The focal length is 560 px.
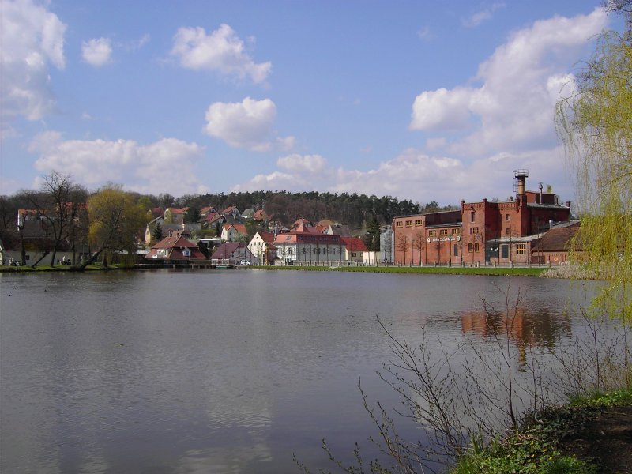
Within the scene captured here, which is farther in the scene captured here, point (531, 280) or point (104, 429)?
point (531, 280)

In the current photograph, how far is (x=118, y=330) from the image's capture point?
21.4 meters

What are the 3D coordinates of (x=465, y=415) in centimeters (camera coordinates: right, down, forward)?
(279, 333, 1042)

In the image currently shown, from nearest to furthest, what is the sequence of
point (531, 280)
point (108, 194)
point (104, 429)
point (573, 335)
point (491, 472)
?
point (491, 472) < point (104, 429) < point (573, 335) < point (531, 280) < point (108, 194)

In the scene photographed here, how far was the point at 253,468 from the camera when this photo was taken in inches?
327

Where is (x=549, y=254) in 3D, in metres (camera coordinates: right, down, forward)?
(29.37, 2.24, 70.38)

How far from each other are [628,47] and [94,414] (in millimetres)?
12377

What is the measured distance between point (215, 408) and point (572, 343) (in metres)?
11.6

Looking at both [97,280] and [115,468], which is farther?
[97,280]

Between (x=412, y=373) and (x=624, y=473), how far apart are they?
8.04 m

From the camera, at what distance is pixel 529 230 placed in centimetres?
7944

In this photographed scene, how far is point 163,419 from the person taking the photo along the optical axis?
34.6 ft

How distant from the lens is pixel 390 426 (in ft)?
32.6

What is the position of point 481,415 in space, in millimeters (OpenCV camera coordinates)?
(3077, 3312, 10398)

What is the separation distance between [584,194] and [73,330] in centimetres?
1832

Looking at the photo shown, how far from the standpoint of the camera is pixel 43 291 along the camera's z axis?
1606 inches

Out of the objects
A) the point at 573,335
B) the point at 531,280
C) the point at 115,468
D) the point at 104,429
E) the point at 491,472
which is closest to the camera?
the point at 491,472

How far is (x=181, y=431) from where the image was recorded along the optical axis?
389 inches

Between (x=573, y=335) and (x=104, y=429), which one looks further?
(x=573, y=335)

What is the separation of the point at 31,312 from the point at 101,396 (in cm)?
1763

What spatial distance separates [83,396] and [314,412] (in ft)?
16.7

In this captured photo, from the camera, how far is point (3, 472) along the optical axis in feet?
26.9

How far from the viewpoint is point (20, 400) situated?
11680mm
